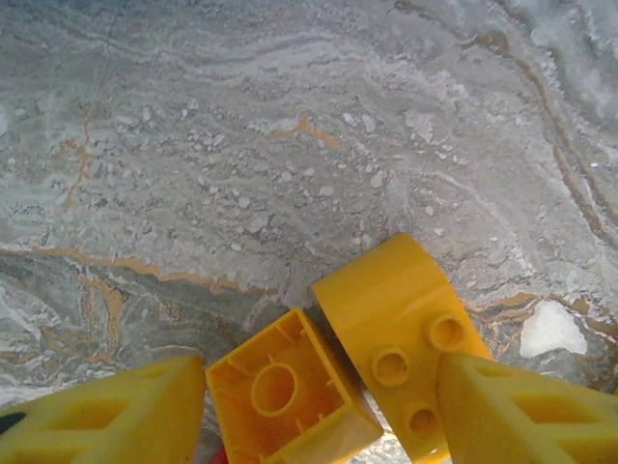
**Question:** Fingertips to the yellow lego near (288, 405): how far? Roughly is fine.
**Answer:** 1 cm

